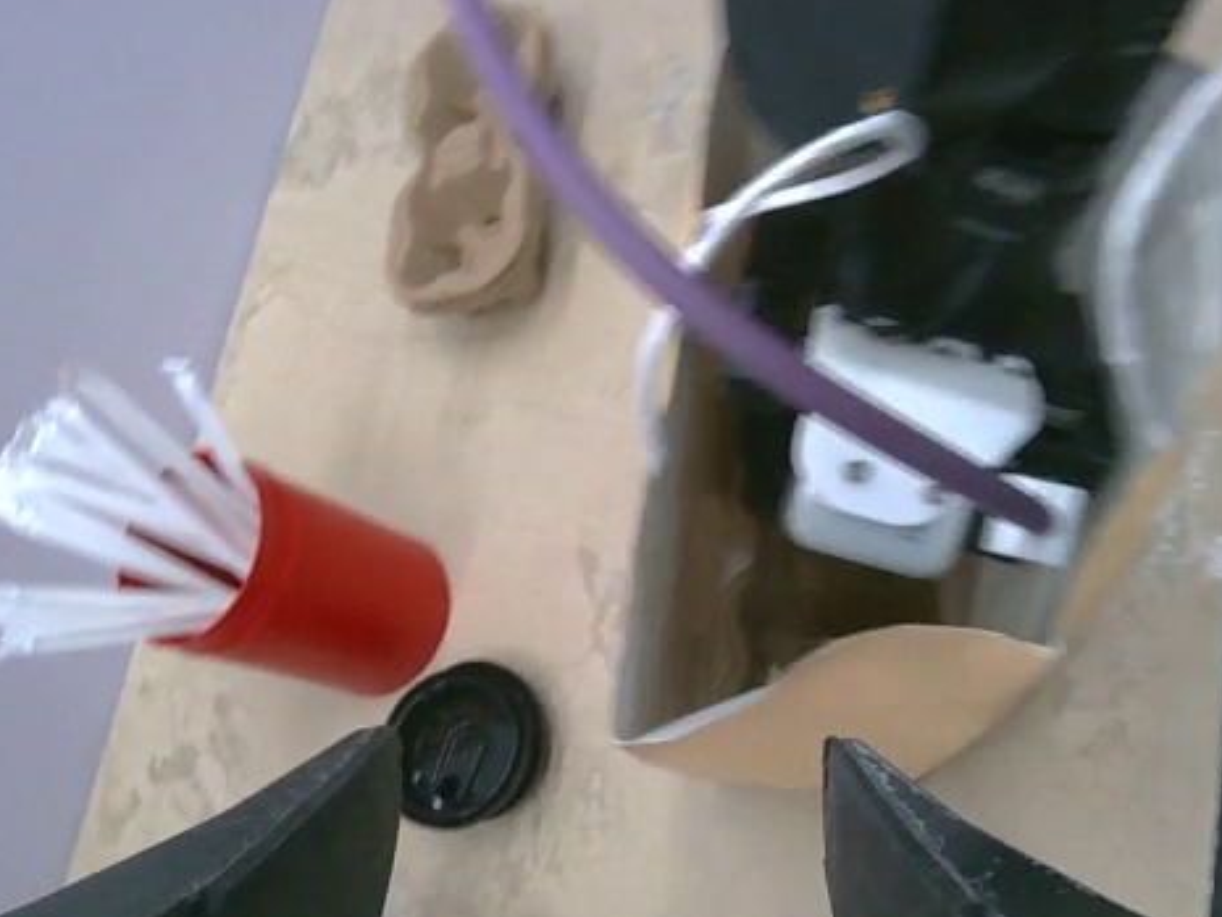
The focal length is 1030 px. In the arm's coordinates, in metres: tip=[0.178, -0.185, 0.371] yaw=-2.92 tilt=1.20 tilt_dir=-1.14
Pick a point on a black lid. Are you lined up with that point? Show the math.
Black lid: pixel (469, 723)
Going straight down, the gripper lands at: (1007, 857)
Offset right in the picture ~ -0.273 m
Offset up in the picture ~ 0.075 m
Picture right, in the arm's axes = (cos(yaw), sin(yaw)) = (cos(-2.92), sin(-2.92)) = (-0.976, -0.220)
Picture up, in the arm's axes = (-sin(yaw), cos(yaw)) = (0.220, -0.976)
Move = offset right * picture right + offset up * picture up = -0.273 * (-0.976, -0.220) + 0.075 * (0.220, -0.976) = (0.283, -0.013) m
Target = tip + move = (0.178, -0.185) + (0.283, -0.013) = (0.461, -0.198) m
Distance to move = sqrt(0.283**2 + (-0.013)**2) = 0.283 m
Lined up (within 0.02 m)? 0.283 >= 0.02, so no
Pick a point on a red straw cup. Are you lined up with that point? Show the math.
Red straw cup: pixel (340, 605)
Going straight down, the gripper lands at: (1007, 857)
Offset right in the picture ~ -0.317 m
Offset up in the picture ~ 0.133 m
Picture right, in the arm's axes = (cos(yaw), sin(yaw)) = (cos(-2.92), sin(-2.92)) = (-0.976, -0.220)
Picture up, in the arm's axes = (-sin(yaw), cos(yaw)) = (0.220, -0.976)
Move = offset right * picture right + offset up * picture up = -0.317 * (-0.976, -0.220) + 0.133 * (0.220, -0.976) = (0.339, -0.060) m
Target = tip + move = (0.178, -0.185) + (0.339, -0.060) = (0.517, -0.245) m
Distance to move = sqrt(0.339**2 + (-0.060)**2) = 0.344 m
Lined up (within 0.02 m)? 0.344 >= 0.02, so no
